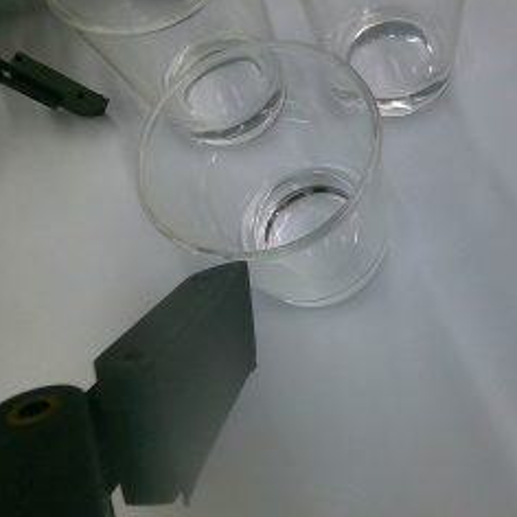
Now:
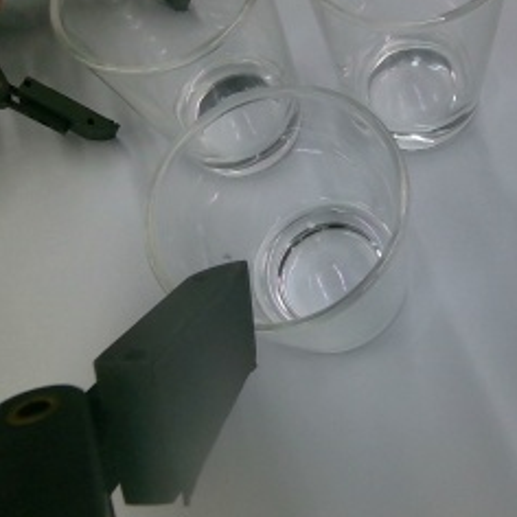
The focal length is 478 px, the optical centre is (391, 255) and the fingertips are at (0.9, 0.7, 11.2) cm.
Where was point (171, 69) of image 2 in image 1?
[153, 31]
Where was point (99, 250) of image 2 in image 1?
[93, 222]
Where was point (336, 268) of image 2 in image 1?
[319, 227]
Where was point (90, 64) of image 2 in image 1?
[77, 25]
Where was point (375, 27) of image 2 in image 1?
out of view
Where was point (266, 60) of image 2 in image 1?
[250, 36]
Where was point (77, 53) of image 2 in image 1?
[65, 15]
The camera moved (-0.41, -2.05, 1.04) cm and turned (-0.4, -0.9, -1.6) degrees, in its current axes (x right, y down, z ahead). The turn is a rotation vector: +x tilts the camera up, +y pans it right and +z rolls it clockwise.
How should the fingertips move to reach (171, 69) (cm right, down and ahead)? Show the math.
Match in image 1: (153, 31)
Lens distortion: small
Without the rotation = (153, 31) rotated by (0.4, 0.9, 1.6) degrees = (168, 22)
Disparity in y = 22 - 69 = -47 px
Pixels from centre = 22 - 255 = -233 px
Depth = (focal length * move down - pixels from centre * move ahead) / disparity = (478 * (-2.05) - (-233) * 1.04) / (-47) = (-979.9 - (-242.32)) / (-47) = -737.58 / (-47) = 15.7 cm
Right of the camera = (x - centre x) * depth / focal length = (171 - 391) * 15.7 / 478 = -7.2 cm
Down from the camera = (y - centre y) * depth / focal length = (69 - 255) * 15.7 / 478 = -6.1 cm
From the fingertips = (right, down, depth) - fingertips = (-7.2, -6.1, 15.7) - (0.9, 0.7, 11.2) = (-8.1, -6.8, 4.5) cm
Is that point where the fingertips would close? no
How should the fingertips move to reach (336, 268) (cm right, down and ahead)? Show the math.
Match in image 1: (319, 227)
Lens distortion: small
Without the rotation = (319, 227) rotated by (0.4, 0.9, 1.6) degrees = (327, 222)
Disparity in y = 222 - 268 = -46 px
Pixels from centre = 222 - 255 = -33 px
Depth = (focal length * move down - pixels from centre * move ahead) / disparity = (478 * (-2.05) - (-33) * 1.04) / (-46) = (-979.9 - (-34.32)) / (-46) = -945.58 / (-46) = 20.6 cm
Right of the camera = (x - centre x) * depth / focal length = (336 - 391) * 20.6 / 478 = -2.4 cm
Down from the camera = (y - centre y) * depth / focal length = (268 - 255) * 20.6 / 478 = 0.6 cm
From the fingertips = (right, down, depth) - fingertips = (-2.4, 0.6, 20.6) - (0.9, 0.7, 11.2) = (-3.3, -0.1, 9.4) cm
Is that point where the fingertips would close? no
